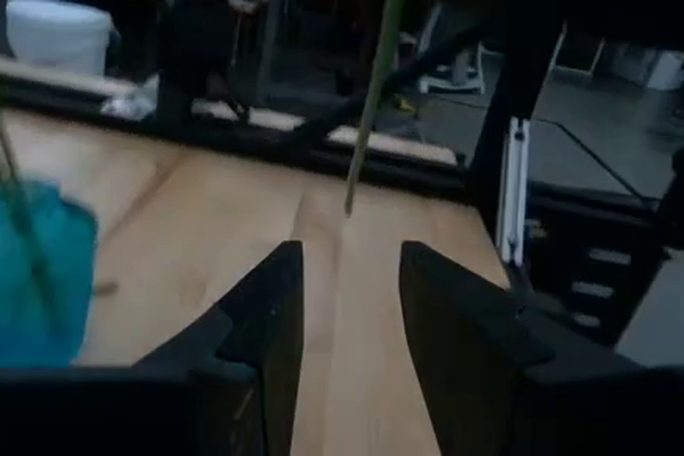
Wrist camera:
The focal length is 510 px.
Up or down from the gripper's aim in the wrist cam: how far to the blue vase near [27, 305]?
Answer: down: 9.2cm
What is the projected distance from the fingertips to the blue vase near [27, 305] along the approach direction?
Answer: 12.1cm
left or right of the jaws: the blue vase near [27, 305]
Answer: left
